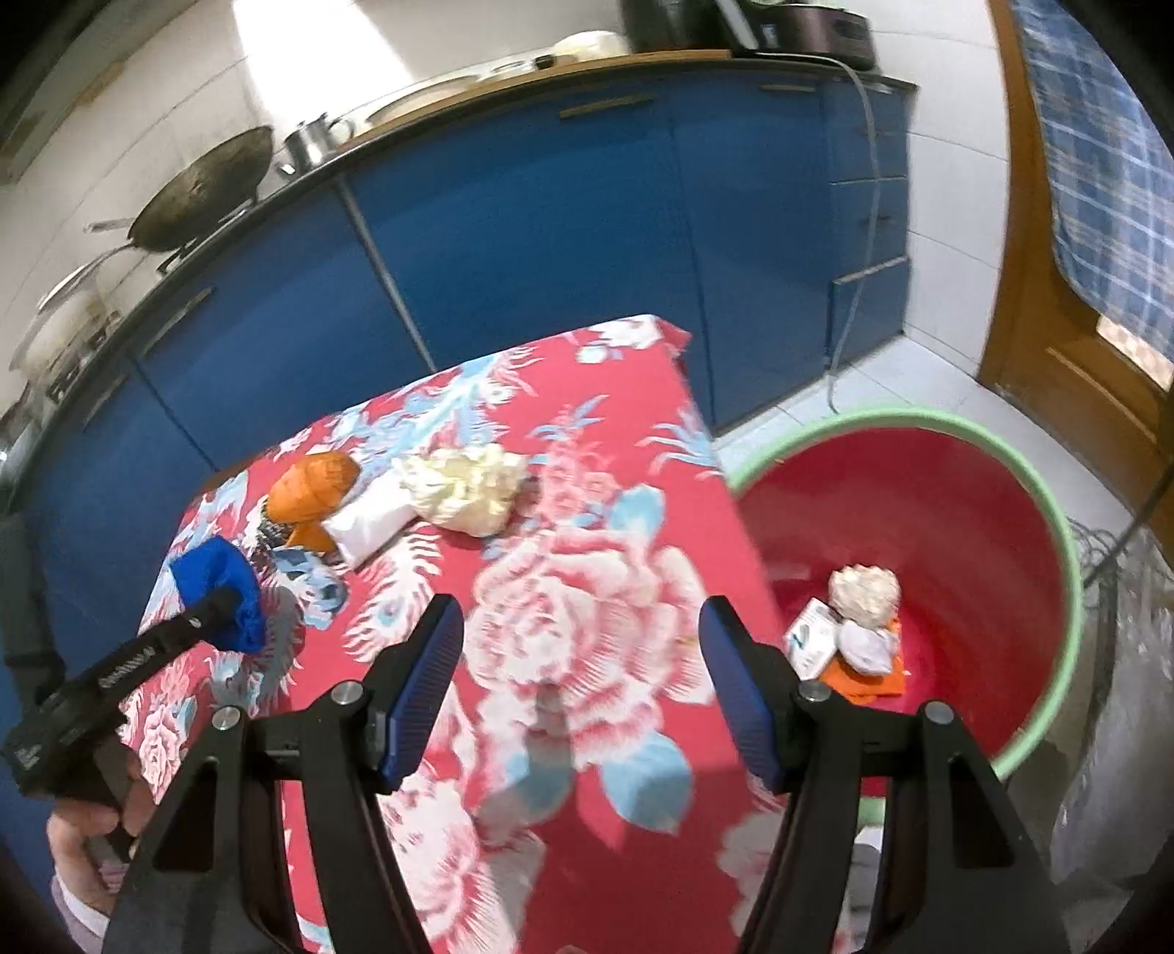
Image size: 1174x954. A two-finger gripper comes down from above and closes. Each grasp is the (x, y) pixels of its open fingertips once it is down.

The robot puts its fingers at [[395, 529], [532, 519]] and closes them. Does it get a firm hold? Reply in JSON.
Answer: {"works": true}

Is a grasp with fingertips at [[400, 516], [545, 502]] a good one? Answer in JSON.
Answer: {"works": true}

